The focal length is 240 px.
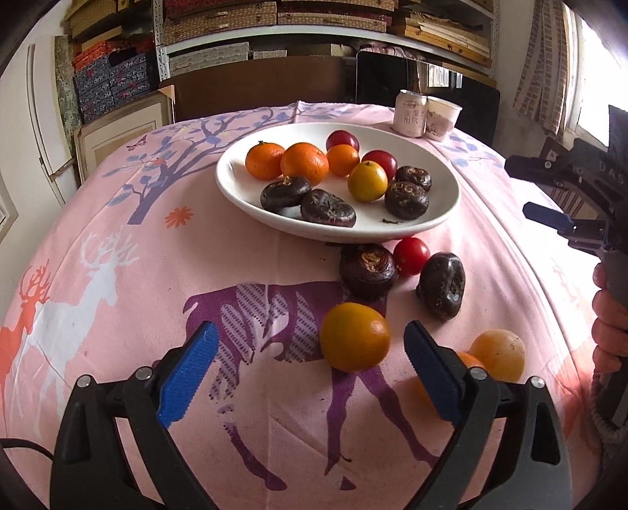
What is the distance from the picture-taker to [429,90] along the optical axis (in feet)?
6.242

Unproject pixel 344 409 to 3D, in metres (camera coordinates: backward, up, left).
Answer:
(-0.111, -0.082, -0.018)

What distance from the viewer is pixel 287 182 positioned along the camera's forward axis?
18.6cm

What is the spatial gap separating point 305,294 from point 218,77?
1161 millimetres

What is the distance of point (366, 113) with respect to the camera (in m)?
0.490

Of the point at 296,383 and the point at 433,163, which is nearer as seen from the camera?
the point at 296,383

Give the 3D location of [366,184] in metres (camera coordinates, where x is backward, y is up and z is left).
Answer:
(-0.200, 0.064, -0.049)

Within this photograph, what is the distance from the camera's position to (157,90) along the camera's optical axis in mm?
737

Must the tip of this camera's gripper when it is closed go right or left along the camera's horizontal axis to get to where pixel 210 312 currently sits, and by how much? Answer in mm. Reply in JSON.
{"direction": "left", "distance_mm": 67}

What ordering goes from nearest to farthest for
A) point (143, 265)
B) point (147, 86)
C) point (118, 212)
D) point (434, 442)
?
point (434, 442)
point (143, 265)
point (118, 212)
point (147, 86)

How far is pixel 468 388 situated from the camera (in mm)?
61

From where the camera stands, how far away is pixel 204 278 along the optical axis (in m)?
0.169

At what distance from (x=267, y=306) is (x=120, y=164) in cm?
44.2

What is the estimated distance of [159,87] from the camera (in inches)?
30.19

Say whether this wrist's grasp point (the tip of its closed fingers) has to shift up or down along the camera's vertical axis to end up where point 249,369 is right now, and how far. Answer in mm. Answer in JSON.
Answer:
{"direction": "down", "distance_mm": 29}

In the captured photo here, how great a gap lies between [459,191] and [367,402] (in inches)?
7.76

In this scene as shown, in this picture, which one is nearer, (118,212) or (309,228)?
(309,228)

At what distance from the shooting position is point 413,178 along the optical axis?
22.3 cm

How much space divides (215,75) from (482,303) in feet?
4.062

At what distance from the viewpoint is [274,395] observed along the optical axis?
0.116 m

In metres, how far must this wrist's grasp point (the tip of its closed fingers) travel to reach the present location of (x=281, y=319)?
0.027

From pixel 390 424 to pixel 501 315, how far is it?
0.125 m

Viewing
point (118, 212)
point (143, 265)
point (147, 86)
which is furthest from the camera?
point (147, 86)

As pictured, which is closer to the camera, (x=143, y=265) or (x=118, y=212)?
(x=143, y=265)

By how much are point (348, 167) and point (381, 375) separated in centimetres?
19.9

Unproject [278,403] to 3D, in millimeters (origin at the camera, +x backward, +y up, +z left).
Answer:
(-113, -78, 18)

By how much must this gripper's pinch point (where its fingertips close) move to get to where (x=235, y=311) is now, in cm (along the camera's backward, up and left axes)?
(-2.2, -0.1, 5.0)
